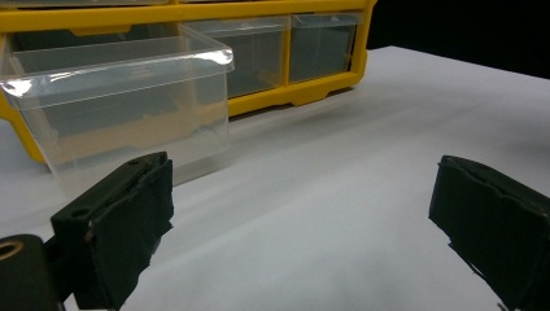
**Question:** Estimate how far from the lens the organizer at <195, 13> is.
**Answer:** 0.244 meters or so.

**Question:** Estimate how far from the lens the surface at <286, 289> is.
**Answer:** 0.150 meters or so.

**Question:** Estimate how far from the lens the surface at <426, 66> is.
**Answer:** 0.524 meters or so.

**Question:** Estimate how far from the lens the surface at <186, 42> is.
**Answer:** 0.233 meters or so.

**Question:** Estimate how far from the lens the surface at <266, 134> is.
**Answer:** 0.295 meters or so.

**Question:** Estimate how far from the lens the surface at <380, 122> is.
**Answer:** 0.325 meters or so.

